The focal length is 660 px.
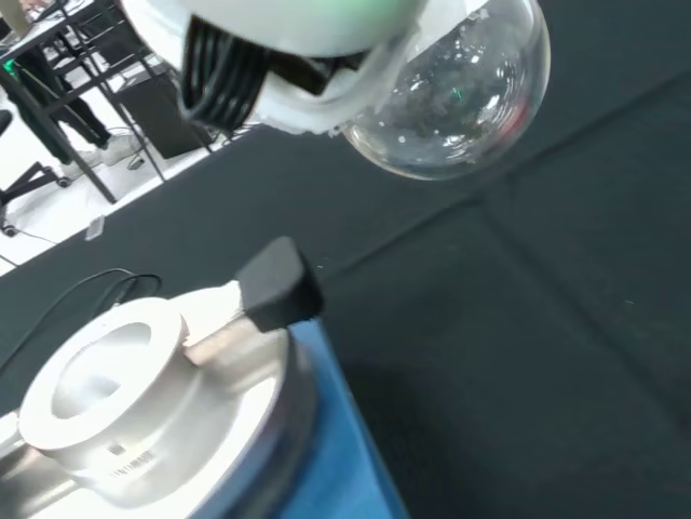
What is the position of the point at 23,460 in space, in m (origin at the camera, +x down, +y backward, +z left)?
(0.084, -0.280, 0.137)

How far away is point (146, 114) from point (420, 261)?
2822mm

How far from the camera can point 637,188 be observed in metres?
0.395

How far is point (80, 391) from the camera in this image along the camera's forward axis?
11.25 inches

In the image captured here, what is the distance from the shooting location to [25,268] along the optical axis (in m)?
0.755

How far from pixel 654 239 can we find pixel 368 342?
0.557 ft

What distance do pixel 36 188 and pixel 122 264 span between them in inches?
124.41

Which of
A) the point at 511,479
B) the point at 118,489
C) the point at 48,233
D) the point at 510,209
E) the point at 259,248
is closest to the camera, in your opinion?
the point at 118,489

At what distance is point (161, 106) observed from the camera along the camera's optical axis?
2980 millimetres

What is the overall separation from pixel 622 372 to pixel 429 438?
9.6cm

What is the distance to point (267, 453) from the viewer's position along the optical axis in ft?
0.829

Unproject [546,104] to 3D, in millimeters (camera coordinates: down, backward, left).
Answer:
(-121, -514, -153)

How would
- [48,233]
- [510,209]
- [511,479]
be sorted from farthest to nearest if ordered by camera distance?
[48,233]
[510,209]
[511,479]

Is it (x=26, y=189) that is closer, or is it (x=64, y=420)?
(x=64, y=420)

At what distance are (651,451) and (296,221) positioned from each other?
0.346 meters

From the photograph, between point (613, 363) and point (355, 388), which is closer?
point (613, 363)

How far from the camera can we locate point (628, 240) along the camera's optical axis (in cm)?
36.7

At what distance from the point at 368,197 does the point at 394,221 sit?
5.1 centimetres

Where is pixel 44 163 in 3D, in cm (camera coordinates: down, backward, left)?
(-51.2, -351.9, 160.5)

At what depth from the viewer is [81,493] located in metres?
0.264

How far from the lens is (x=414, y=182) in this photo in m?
0.515

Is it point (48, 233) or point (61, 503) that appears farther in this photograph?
point (48, 233)

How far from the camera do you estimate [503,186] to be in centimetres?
45.8
